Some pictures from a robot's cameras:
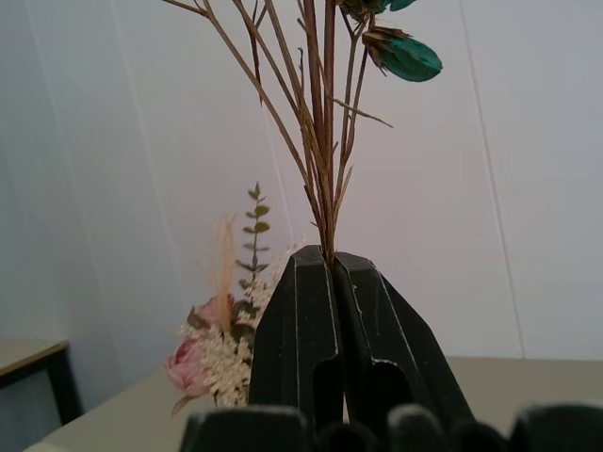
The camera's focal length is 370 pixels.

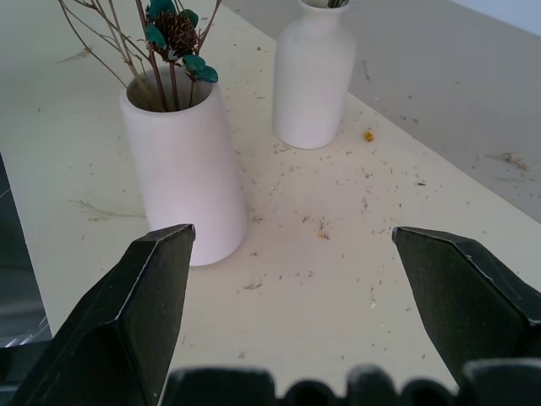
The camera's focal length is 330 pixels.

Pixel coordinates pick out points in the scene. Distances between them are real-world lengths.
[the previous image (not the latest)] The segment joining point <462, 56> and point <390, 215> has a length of 26.3 centimeters.
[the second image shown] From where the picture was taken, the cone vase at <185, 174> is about 21.2 centimeters away.
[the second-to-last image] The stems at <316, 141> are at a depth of 9.6 centimeters.
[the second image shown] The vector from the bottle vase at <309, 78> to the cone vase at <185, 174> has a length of 17.0 centimeters.
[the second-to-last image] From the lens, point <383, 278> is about 7.6 centimeters away.
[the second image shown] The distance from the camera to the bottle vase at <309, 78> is 31.4 centimeters.
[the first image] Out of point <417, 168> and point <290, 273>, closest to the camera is point <290, 273>.
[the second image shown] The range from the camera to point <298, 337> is 25.2 centimeters.
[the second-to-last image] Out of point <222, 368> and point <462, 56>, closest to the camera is point <222, 368>.
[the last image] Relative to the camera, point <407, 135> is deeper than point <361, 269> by 11.9 centimeters.
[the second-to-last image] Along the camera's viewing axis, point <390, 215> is 63.5 centimeters out.
